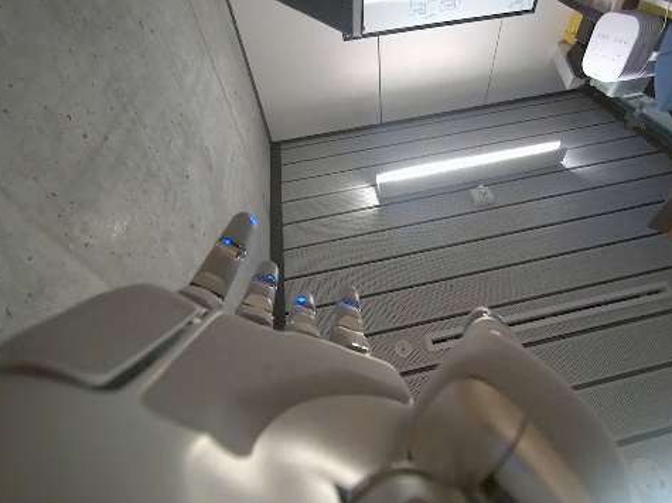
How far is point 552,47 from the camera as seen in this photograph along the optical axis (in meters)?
2.162

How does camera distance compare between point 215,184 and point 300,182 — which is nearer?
point 215,184

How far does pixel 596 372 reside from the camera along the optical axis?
1.165m

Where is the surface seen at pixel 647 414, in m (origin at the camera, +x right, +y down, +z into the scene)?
(1.167, 0.566, 1.043)

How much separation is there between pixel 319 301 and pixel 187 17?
1169mm

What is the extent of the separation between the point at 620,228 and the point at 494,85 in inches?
52.96

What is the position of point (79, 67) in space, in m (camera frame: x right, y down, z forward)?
(-0.451, -0.303, 0.621)

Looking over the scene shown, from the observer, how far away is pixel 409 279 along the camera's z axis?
158.0cm

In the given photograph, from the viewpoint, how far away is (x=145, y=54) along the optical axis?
864mm

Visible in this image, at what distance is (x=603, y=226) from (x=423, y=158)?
1.132 m

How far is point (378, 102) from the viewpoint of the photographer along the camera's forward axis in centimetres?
234.8

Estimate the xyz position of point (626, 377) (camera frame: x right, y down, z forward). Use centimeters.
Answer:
(116.7, 47.1, 113.1)

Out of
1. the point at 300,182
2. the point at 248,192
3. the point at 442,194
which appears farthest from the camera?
the point at 300,182

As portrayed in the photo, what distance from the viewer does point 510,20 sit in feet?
6.672

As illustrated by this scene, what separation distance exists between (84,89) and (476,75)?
2.405m

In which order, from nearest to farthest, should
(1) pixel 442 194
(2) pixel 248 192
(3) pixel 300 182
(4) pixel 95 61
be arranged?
(4) pixel 95 61 < (2) pixel 248 192 < (1) pixel 442 194 < (3) pixel 300 182

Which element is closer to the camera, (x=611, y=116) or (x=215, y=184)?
(x=215, y=184)

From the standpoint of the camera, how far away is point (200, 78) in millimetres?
1231

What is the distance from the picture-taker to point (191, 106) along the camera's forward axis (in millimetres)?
1105

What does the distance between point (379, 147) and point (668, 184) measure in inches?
70.80

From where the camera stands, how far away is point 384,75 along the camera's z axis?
87.42 inches

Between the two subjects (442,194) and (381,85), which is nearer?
(442,194)

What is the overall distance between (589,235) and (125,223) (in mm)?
1990
